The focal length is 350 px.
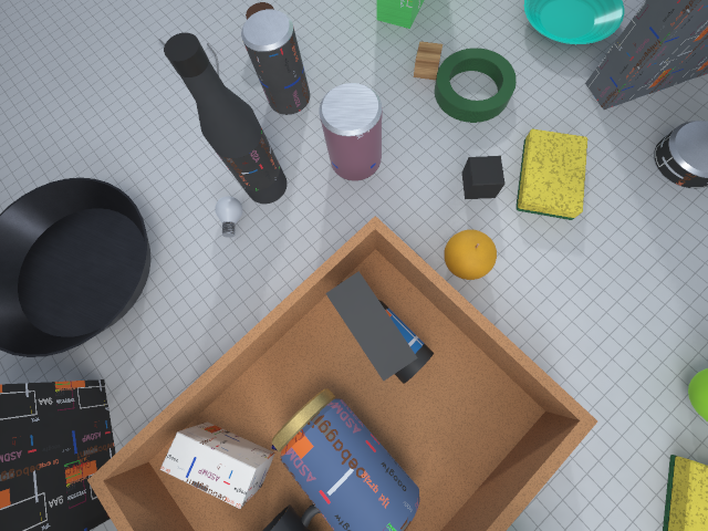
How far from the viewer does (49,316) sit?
18.64 inches

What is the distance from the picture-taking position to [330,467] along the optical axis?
0.321 metres

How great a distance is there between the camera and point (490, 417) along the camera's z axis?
404mm

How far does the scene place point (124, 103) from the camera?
57.1 centimetres

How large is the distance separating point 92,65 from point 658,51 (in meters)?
0.832

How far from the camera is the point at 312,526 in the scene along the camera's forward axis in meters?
0.386

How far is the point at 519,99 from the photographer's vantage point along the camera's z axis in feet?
1.715

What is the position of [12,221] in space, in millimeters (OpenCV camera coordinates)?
(-472, -60, 485)

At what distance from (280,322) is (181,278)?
181 millimetres

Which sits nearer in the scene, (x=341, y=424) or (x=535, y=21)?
(x=341, y=424)

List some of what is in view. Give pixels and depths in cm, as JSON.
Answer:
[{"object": "box", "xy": [218, 462], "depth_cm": 34.8}, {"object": "pan", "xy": [69, 264], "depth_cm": 49.3}, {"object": "sponge", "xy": [552, 174], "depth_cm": 45.9}, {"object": "can", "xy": [277, 60], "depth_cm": 44.3}]

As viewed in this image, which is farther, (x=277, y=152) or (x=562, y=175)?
(x=277, y=152)

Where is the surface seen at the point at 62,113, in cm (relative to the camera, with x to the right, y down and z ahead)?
(-47.7, -24.9, 57.4)

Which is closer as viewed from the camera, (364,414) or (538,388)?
(538,388)

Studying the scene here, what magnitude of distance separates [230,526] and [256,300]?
0.838ft

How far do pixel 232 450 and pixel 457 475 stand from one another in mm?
246

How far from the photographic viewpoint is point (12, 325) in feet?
1.498

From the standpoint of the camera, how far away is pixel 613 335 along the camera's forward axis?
42.2 centimetres
